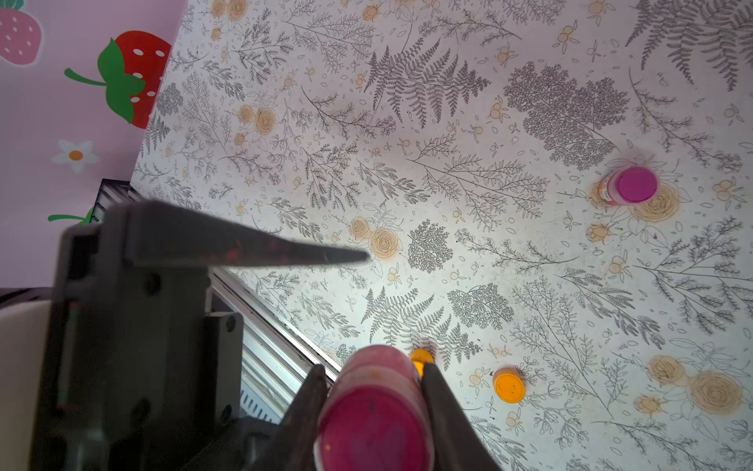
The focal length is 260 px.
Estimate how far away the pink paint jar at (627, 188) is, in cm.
23.8
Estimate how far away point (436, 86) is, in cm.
33.2
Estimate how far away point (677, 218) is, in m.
0.265
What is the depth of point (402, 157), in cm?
34.8
